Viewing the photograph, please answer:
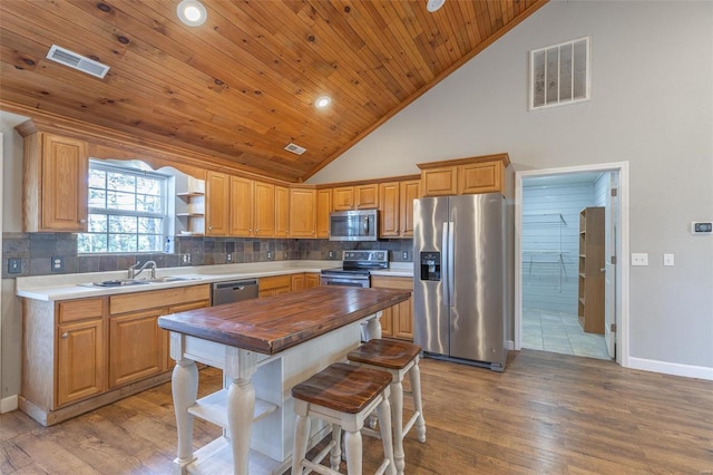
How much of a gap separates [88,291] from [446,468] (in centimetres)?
278

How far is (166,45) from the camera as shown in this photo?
2631 millimetres

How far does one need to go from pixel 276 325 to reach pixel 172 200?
3079mm

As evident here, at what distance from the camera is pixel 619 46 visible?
11.5 ft

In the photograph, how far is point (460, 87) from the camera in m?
4.31

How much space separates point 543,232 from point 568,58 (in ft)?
12.2

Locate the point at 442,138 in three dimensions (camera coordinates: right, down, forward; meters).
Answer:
(1.16, -1.33, 4.43)

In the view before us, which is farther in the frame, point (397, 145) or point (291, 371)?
point (397, 145)

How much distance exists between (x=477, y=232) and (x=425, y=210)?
2.05 ft

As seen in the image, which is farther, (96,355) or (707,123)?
(707,123)

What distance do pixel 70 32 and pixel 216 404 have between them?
2.68m

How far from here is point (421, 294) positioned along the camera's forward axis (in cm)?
377

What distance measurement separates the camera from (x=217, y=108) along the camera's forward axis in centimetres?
350

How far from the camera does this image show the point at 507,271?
12.6 ft

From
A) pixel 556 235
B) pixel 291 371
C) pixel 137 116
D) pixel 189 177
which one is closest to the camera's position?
pixel 291 371

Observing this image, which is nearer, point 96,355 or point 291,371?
point 291,371

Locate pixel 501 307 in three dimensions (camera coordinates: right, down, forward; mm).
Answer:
(1499, 718, 3398)

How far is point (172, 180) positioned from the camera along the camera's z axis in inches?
153

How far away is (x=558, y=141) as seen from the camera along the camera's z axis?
3.78 metres

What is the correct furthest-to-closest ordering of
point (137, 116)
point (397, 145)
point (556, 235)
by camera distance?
point (556, 235) → point (397, 145) → point (137, 116)

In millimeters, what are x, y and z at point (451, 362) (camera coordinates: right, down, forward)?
(1048, 1379, 3627)

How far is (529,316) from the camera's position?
5871 mm

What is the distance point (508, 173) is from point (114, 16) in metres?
4.00
